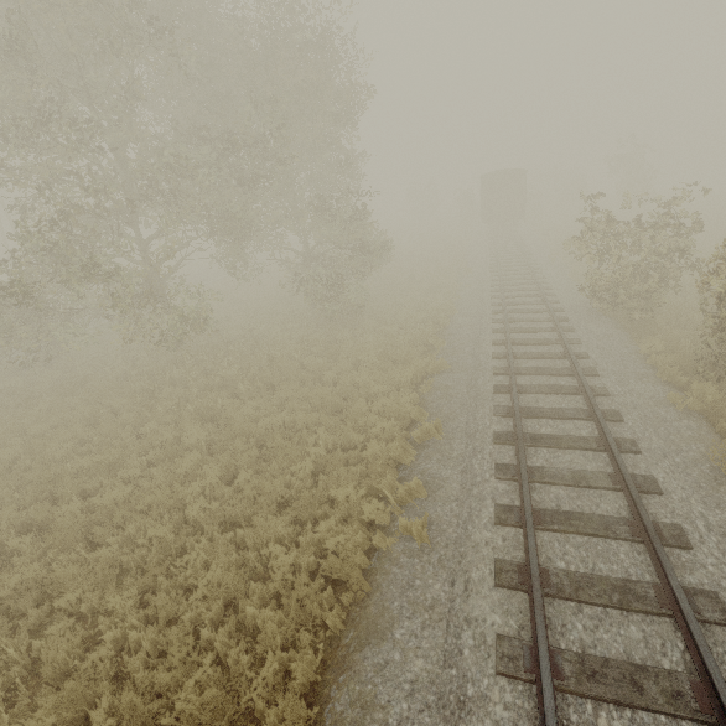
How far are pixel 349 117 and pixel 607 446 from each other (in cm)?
1473

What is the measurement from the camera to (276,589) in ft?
19.3

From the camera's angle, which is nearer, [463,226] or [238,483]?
[238,483]

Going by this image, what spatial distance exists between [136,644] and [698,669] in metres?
6.84

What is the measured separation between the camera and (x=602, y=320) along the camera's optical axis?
1360 centimetres

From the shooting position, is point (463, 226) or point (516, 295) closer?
point (516, 295)

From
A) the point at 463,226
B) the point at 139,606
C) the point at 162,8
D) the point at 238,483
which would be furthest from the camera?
the point at 463,226

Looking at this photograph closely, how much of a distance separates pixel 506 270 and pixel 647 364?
1172 cm

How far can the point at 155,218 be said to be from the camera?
12833mm

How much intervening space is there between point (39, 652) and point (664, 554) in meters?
8.68

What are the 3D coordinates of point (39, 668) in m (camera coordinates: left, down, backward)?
(4.59, 4.33, -5.65)

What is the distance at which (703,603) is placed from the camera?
15.3 ft

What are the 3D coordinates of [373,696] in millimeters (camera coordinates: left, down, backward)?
(-115, 3664, -4405)

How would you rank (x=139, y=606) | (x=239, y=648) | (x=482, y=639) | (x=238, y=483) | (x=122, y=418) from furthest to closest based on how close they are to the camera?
(x=122, y=418), (x=238, y=483), (x=139, y=606), (x=239, y=648), (x=482, y=639)

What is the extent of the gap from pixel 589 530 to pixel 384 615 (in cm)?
314

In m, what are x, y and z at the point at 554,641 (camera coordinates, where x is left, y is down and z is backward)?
(-2.17, 3.14, -4.54)

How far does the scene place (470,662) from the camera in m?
4.47

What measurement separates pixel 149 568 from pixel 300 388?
228 inches

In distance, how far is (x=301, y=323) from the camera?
1776cm

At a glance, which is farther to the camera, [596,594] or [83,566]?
[83,566]

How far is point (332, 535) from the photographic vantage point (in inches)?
274

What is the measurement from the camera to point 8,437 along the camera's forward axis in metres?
11.4

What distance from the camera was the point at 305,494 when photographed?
7.22 m
